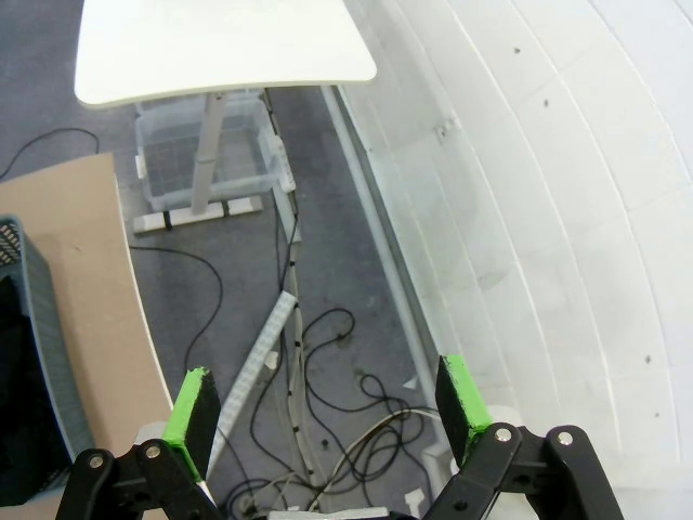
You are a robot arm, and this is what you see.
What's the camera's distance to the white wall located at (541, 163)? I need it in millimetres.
957
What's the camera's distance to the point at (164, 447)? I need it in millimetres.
89
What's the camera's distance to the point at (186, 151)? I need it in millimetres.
1438
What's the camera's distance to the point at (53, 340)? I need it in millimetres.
363
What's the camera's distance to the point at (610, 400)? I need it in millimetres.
891
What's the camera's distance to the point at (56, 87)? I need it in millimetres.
1268
